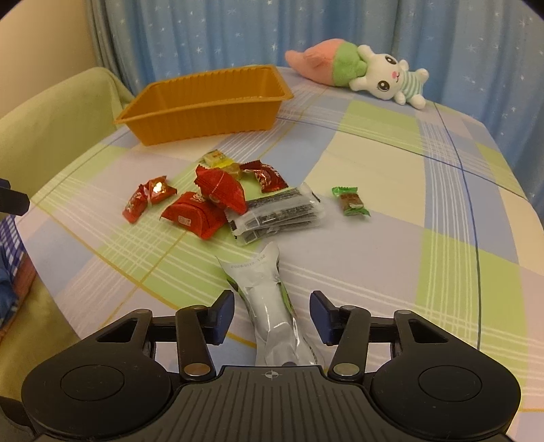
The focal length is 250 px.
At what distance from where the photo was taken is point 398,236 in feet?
0.759

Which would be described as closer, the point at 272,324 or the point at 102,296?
the point at 272,324

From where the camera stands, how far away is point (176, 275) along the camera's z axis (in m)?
0.207

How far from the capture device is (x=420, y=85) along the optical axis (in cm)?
46.7

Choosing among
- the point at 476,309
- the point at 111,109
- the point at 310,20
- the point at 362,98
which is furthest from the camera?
the point at 111,109

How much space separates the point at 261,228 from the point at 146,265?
113mm

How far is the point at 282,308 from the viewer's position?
0.164 m

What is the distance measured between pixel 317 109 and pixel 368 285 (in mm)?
372

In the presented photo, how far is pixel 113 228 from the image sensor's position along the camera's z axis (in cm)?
24.5

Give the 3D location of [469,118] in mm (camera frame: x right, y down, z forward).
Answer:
(569, -335, 505)

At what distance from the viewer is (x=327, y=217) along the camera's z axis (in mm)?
250

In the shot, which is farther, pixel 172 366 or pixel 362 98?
pixel 362 98

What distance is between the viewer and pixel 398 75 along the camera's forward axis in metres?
0.451

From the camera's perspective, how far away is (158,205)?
0.268 metres

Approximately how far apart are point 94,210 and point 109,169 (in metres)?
0.096

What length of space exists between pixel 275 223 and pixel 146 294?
0.421 feet

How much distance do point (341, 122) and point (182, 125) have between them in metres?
0.266

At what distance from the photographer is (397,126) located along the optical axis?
0.404 meters

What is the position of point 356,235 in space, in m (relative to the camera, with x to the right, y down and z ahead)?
(0.081, 0.000, 0.233)

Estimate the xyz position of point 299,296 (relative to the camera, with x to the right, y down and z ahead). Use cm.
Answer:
(2.2, 4.8, 19.3)

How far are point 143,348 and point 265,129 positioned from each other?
371mm

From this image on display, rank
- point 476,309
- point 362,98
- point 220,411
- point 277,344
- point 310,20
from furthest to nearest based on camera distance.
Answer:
point 310,20, point 362,98, point 476,309, point 277,344, point 220,411

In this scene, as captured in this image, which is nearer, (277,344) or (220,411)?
(220,411)
